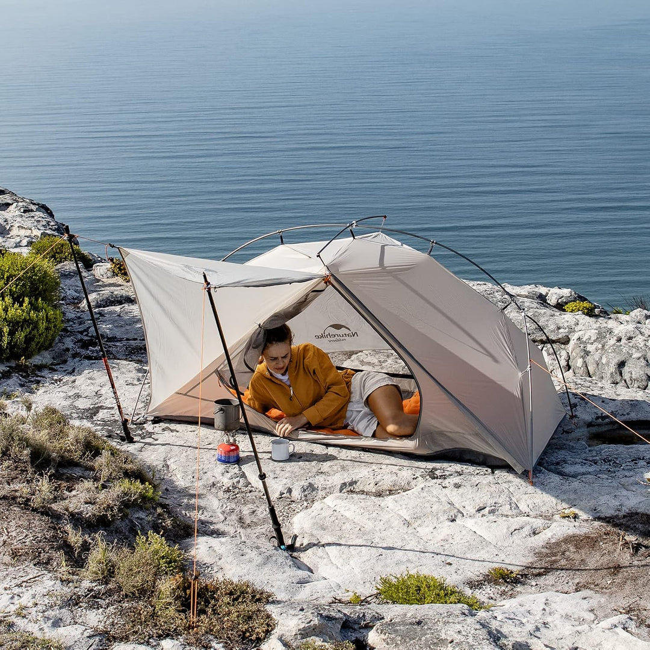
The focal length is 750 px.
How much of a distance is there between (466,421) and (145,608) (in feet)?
13.1

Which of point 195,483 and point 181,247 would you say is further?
point 181,247

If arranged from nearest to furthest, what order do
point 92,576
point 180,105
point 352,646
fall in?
point 352,646 → point 92,576 → point 180,105

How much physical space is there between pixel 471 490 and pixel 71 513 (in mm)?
3528

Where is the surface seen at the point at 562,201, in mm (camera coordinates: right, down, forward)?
(11086, -5775, 35125)

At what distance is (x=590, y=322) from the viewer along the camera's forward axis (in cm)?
1270

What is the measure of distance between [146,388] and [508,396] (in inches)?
177

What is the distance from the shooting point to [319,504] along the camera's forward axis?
22.4 feet

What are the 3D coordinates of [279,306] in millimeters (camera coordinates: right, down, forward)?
(-529, -221, 8758)

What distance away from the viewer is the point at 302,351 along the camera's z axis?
26.6ft

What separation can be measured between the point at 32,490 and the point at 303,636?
2.91 meters

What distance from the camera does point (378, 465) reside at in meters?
7.62

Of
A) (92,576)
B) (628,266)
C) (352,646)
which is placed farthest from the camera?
(628,266)

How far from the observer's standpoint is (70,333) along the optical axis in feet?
37.4

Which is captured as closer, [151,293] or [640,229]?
[151,293]

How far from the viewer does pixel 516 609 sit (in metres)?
4.85

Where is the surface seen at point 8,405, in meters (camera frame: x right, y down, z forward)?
(-3.70, 0.95, 8.79)

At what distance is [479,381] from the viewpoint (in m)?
7.71

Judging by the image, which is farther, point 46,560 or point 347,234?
point 347,234

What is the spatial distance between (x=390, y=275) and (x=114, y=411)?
3.71m

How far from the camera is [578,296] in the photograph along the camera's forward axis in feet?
50.4

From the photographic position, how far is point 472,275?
27.7 metres

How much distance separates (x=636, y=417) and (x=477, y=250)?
19756 mm
